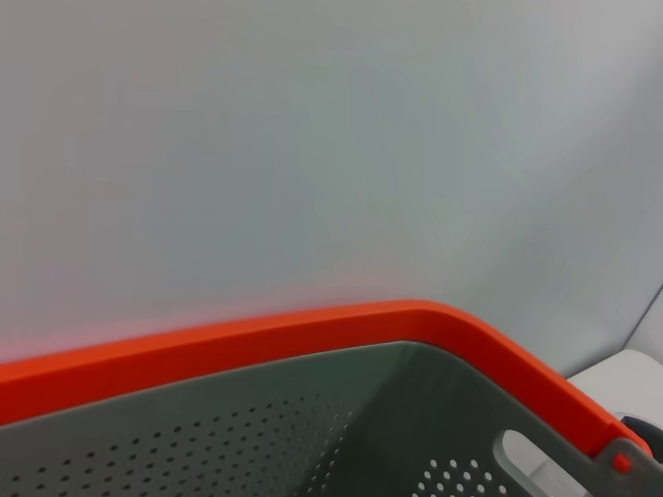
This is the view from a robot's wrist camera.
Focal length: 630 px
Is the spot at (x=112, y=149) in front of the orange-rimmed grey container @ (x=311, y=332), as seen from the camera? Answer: yes
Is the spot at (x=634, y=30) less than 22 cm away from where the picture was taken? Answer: no
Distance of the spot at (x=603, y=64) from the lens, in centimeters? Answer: 37 cm
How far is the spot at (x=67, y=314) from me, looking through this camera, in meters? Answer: 0.24 m
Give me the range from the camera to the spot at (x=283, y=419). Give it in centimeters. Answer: 34 cm
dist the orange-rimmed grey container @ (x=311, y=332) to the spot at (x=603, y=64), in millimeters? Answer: 231 mm
